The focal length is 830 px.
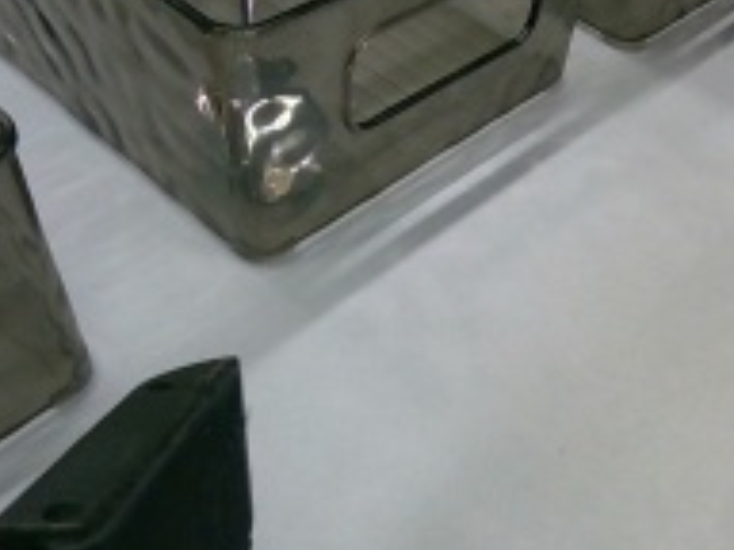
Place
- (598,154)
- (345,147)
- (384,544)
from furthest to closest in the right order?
1. (598,154)
2. (345,147)
3. (384,544)

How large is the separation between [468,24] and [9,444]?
0.750 ft

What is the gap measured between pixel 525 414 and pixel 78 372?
4.49 inches

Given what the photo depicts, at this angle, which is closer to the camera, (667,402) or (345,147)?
(667,402)

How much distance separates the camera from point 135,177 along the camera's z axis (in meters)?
0.275

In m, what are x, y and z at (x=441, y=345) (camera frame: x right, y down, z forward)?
(0.021, 0.020, 0.232)

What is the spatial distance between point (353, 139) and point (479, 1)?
127 millimetres

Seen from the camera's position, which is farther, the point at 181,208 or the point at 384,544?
the point at 181,208

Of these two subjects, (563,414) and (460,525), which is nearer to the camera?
(460,525)

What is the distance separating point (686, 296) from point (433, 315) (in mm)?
79

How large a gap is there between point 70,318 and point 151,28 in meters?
0.074

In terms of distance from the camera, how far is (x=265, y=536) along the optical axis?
0.193m

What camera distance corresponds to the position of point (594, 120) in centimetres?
30.2

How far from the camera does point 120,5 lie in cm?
22.4

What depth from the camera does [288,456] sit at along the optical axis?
0.681 ft

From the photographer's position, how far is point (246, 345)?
23.1 cm

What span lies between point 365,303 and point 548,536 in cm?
8.6

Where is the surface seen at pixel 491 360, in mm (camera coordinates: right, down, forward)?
(35, 24, 228)

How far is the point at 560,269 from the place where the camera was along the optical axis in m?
0.252

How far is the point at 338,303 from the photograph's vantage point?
241mm

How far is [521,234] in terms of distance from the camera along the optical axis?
262 mm

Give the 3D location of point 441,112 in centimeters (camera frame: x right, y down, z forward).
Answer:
(2.4, -5.1, 26.7)

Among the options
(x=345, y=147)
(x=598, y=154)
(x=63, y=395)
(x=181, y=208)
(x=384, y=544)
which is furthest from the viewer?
(x=598, y=154)
